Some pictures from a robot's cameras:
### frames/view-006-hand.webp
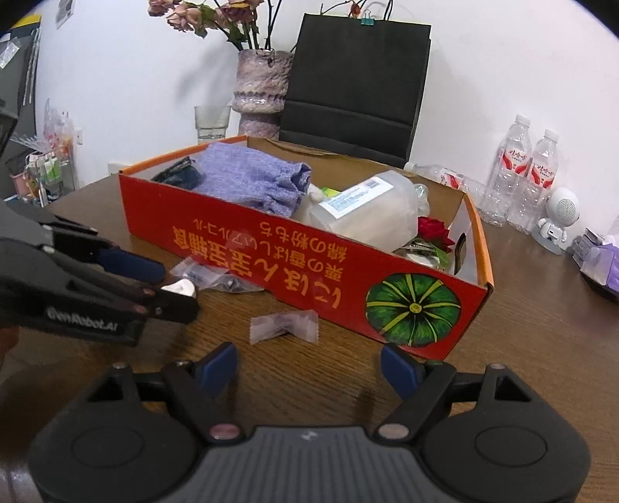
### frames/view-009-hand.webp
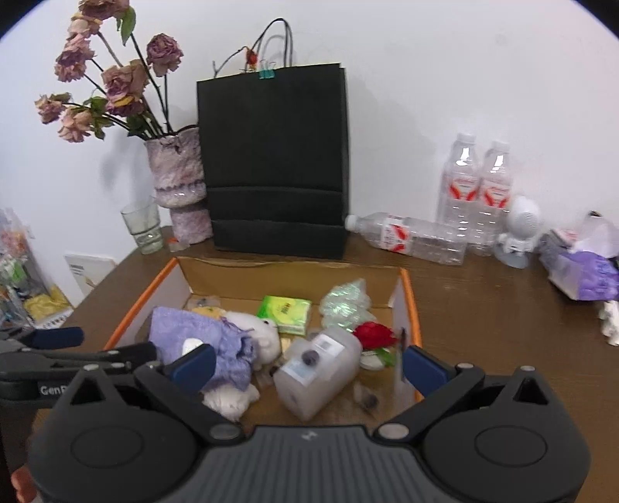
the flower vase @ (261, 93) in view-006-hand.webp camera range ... 50.0 cm
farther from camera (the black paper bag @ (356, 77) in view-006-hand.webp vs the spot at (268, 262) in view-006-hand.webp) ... the black paper bag @ (356, 77) in view-006-hand.webp
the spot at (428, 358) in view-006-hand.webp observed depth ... 18.5 cm
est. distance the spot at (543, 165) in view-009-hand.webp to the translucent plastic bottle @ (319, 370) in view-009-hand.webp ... 56.9 cm
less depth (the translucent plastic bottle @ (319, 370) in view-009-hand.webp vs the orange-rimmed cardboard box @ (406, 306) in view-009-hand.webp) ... the translucent plastic bottle
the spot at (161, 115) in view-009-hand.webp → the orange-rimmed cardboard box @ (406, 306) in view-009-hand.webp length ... 56.7 cm
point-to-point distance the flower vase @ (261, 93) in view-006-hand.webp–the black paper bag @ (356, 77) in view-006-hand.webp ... 20.1 cm
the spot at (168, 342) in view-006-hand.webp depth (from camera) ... 17.2 cm
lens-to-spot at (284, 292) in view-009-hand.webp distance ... 39.9 cm
